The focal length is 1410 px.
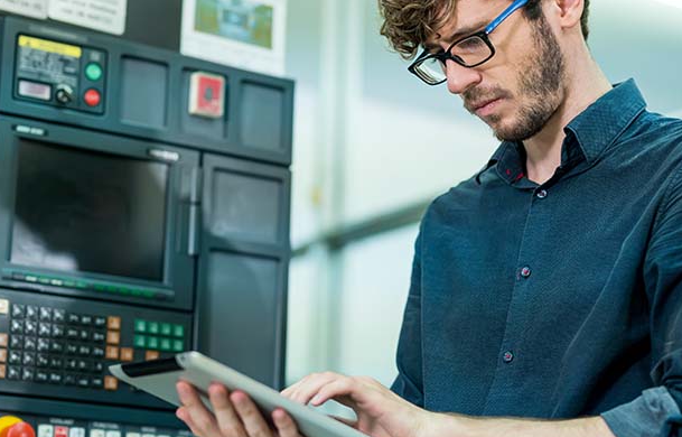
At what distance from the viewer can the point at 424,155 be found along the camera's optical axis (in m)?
5.13

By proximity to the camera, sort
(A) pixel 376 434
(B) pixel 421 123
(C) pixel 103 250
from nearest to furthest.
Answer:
(A) pixel 376 434
(C) pixel 103 250
(B) pixel 421 123

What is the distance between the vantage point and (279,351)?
7.56 feet

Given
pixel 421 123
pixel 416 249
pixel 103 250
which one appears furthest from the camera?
pixel 421 123

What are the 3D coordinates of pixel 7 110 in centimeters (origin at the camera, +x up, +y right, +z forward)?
(16, -49, 207)

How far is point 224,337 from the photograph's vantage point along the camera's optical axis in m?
2.25

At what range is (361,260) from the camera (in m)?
5.48

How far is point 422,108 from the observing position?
5.22m

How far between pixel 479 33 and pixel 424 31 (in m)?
0.08

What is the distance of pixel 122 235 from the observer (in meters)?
2.16

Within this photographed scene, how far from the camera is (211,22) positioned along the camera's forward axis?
2.37 meters

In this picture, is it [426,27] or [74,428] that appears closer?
[426,27]

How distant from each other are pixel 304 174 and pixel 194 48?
11.5 feet

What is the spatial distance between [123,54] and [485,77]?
78 cm

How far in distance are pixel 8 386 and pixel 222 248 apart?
427 mm

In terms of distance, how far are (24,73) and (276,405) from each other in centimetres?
94

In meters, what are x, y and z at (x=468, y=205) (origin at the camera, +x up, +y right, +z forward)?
(0.02, 0.15, 1.71)

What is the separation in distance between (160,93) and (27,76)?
0.23 m

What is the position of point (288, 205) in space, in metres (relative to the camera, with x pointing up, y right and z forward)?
(0.02, -0.09, 2.33)

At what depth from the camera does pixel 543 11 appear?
1644 mm

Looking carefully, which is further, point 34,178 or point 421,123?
point 421,123

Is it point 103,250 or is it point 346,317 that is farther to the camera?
point 346,317

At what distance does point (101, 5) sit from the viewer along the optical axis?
2260 mm
